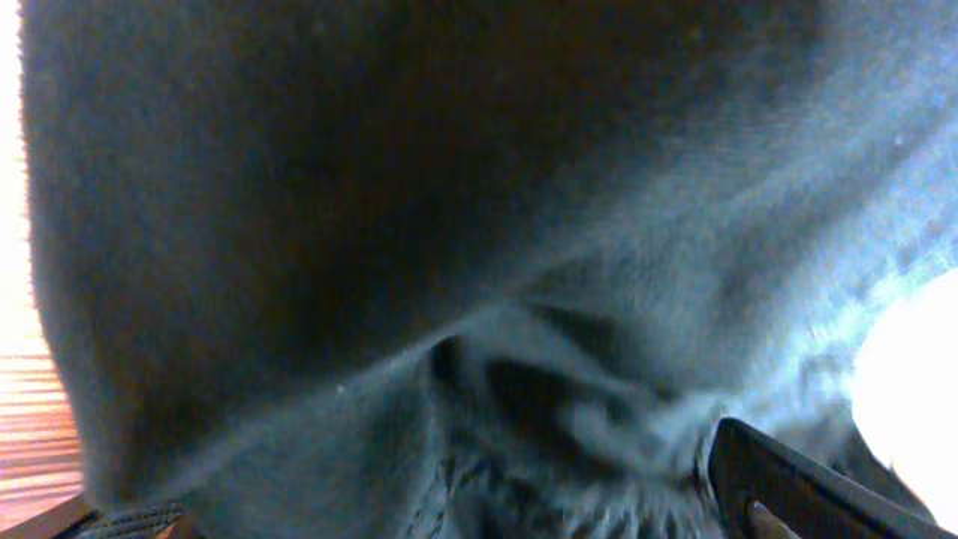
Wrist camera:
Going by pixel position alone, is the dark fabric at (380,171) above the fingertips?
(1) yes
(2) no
1
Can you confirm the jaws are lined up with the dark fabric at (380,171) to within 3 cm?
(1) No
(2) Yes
1
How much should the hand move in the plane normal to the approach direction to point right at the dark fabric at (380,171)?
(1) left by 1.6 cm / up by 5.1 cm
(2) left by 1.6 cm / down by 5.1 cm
1
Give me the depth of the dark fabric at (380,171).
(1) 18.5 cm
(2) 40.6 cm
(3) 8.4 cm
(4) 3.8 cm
3
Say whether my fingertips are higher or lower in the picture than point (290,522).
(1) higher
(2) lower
1
